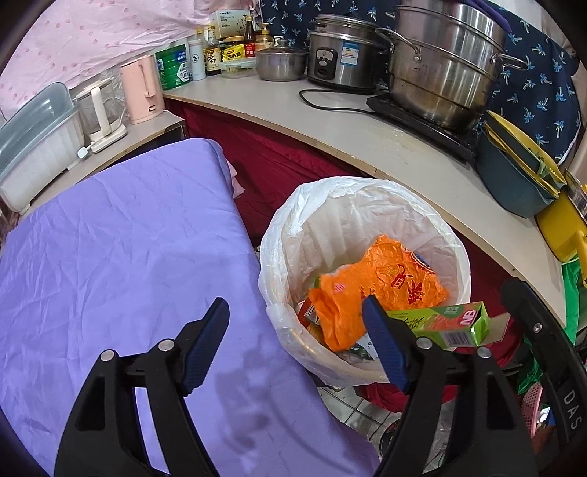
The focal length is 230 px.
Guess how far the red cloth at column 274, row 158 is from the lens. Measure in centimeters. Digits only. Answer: 56.7
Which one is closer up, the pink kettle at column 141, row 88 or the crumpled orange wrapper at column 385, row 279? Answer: crumpled orange wrapper
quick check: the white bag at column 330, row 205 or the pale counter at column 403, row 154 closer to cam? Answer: white bag
